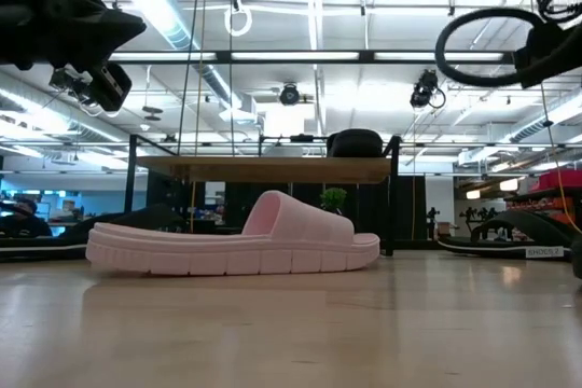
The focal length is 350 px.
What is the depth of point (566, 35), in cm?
23.8
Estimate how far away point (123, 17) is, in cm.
35.3
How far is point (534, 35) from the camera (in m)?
0.247
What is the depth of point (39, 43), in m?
0.352
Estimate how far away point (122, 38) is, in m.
0.360
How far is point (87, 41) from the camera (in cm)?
37.0
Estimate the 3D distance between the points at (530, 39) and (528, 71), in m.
0.030
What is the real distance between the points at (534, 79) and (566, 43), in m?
0.035
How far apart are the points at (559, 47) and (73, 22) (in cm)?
42.5
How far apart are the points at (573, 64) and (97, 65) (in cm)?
45.1
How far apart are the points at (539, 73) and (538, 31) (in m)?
0.035
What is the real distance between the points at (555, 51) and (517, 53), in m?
0.027
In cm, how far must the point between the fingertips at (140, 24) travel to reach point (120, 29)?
2.0
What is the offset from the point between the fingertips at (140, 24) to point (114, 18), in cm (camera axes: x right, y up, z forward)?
-2.0, 0.0, -1.0
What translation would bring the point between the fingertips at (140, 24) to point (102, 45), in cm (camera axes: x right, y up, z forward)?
-3.9, -2.2, 0.0
